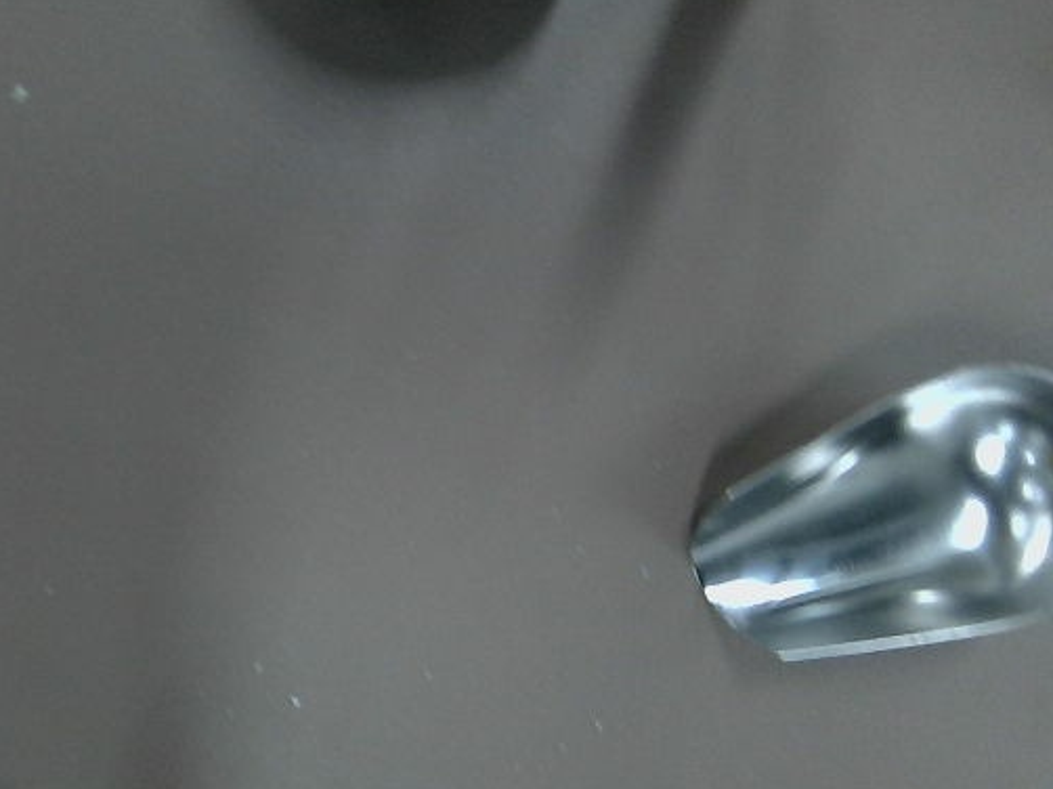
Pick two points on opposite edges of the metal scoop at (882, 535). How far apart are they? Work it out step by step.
True size ≈ 8.8 cm
Endpoints: (865, 412), (898, 647)
Apparent size = √((898 − 865)² + (647 − 412)²) = 237 px
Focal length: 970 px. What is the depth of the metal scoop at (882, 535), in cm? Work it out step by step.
Distance from the camera = focal length × true size ÷ apparent size = 970 × 8.8 ÷ 237 = 36.0 cm
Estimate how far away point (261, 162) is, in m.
0.355
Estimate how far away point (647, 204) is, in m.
0.371
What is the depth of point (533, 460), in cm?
37.0
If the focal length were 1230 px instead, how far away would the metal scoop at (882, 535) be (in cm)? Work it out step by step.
Distance from the camera = focal length × true size ÷ apparent size = 1230 × 8.8 ÷ 237 = 45.7 cm
